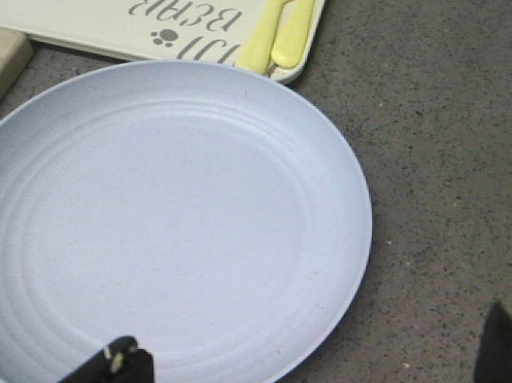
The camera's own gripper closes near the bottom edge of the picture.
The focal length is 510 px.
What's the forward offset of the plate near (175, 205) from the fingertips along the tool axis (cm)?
approx. 19.8 cm
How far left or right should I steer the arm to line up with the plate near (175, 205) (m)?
0.082 m left
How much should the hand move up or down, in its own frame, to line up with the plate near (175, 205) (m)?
0.024 m down
